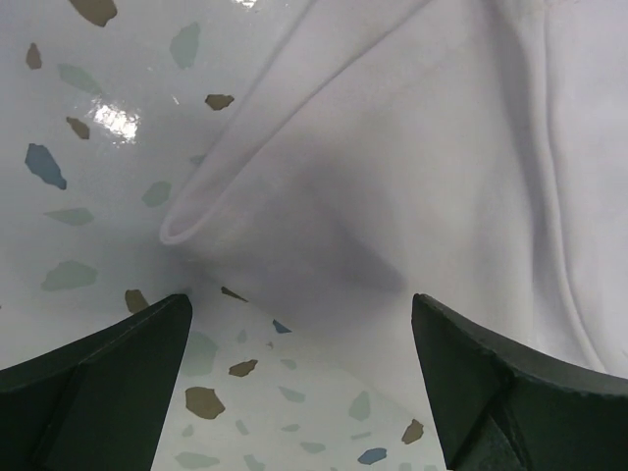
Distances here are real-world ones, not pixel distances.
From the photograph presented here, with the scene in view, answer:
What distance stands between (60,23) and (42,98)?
23mm

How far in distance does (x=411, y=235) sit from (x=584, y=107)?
0.080 meters

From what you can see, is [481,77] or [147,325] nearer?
[147,325]

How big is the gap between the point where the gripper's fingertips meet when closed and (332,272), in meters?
0.018

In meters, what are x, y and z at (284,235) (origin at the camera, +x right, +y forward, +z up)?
(-0.014, 0.145, 0.001)

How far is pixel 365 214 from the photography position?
147 mm

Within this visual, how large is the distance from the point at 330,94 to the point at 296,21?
24 mm

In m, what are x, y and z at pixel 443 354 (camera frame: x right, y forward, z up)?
(0.036, 0.111, -0.034)

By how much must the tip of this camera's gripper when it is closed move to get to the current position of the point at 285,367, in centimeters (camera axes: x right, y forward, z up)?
(-0.8, 2.2, -3.3)

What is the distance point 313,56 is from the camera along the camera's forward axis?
12.2 centimetres

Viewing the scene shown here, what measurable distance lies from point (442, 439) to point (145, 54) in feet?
0.481

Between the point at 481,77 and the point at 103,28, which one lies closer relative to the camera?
the point at 103,28

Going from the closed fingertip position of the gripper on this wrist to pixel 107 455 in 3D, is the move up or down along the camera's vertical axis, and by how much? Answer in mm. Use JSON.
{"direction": "down", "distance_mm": 27}

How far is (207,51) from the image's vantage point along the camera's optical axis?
11.7 cm

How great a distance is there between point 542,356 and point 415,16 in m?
0.107

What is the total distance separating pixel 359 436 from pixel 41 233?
0.553ft

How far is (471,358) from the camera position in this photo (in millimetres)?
91

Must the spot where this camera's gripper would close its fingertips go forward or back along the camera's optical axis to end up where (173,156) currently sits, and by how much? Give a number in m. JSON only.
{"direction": "back", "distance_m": 0.020}

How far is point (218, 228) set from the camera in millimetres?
140

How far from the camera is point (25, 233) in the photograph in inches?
5.16

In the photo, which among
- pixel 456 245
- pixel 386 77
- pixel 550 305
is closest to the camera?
pixel 386 77

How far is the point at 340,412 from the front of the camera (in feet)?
0.613

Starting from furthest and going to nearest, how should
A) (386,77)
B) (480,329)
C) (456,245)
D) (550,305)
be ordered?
(550,305) > (456,245) > (386,77) > (480,329)

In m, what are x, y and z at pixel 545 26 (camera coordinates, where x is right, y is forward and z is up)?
(0.077, 0.129, 0.072)

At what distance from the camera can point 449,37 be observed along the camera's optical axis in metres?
0.126

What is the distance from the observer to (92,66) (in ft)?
0.376

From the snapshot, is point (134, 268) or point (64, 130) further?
point (134, 268)
